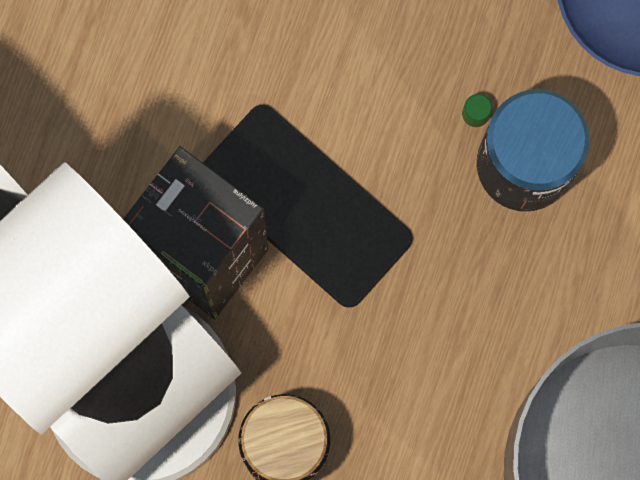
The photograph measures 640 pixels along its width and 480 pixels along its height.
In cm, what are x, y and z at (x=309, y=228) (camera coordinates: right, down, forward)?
(-0.8, -0.9, 175.2)

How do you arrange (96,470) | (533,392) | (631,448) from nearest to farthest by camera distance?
(96,470), (533,392), (631,448)

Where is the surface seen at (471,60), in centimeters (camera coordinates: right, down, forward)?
(11.7, -13.8, 178.0)

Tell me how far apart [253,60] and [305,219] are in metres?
0.131

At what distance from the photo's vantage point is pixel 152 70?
177.7 centimetres

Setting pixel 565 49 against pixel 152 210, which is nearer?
pixel 152 210

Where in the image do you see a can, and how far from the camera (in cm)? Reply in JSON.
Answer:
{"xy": [532, 150], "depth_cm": 165.8}

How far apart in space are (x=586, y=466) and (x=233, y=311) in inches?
11.41

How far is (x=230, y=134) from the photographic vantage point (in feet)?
5.781

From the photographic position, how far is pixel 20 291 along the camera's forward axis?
50.56 inches

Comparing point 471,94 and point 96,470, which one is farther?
point 471,94

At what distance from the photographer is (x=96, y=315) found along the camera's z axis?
50.87 inches

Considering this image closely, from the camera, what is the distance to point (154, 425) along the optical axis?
1524 millimetres

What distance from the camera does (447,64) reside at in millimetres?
1779

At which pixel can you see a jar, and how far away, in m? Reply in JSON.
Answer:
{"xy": [284, 439], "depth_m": 1.615}

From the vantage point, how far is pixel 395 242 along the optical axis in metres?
1.751

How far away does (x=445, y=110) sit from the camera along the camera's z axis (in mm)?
1774

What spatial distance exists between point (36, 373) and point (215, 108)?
0.522 metres

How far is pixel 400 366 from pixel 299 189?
154mm
